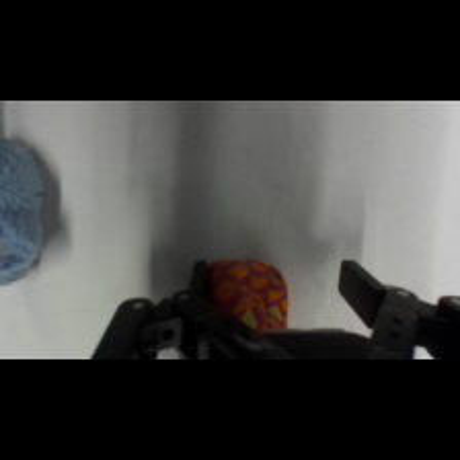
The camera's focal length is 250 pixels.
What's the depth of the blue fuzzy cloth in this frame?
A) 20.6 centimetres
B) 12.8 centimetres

B

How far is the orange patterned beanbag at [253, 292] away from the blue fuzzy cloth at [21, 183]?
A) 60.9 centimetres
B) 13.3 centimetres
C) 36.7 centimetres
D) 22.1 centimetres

B

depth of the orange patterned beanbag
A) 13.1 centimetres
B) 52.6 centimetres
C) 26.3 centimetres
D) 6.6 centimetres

A

